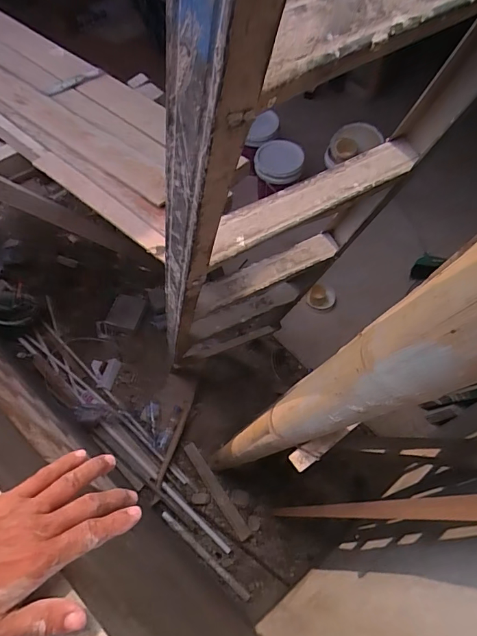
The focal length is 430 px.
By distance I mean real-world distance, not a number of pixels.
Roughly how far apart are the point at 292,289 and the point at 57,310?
132.8cm

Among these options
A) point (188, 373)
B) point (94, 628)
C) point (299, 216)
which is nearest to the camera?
point (94, 628)

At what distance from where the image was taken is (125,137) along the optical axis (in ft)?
3.407

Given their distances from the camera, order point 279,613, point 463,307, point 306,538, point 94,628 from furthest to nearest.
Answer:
point 306,538 → point 279,613 → point 94,628 → point 463,307

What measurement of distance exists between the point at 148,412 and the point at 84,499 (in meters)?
1.661

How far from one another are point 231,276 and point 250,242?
0.373m

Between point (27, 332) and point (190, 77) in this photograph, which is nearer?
point (190, 77)

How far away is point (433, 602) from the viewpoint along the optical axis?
58.2cm

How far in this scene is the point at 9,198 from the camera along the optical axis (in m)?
1.152

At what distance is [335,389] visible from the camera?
0.490 meters

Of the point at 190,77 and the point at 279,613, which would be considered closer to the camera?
the point at 190,77

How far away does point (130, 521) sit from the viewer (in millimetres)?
351

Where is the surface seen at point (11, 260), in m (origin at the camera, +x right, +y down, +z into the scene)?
(-1.224, -0.308, 2.341)

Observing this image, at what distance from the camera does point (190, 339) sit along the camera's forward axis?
4.439ft

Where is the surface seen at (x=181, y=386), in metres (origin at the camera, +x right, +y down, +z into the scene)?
(-0.267, 0.322, 2.054)

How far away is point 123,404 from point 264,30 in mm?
1906

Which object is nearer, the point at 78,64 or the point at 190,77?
the point at 190,77

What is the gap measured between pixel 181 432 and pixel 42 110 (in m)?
1.381

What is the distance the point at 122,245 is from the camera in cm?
137.7

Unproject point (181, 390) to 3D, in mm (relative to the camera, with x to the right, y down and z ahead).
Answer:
(-268, 342, 2037)

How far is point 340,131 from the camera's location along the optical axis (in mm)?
2203

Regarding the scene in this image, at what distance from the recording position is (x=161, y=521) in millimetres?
1793

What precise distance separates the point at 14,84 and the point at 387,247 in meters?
1.573
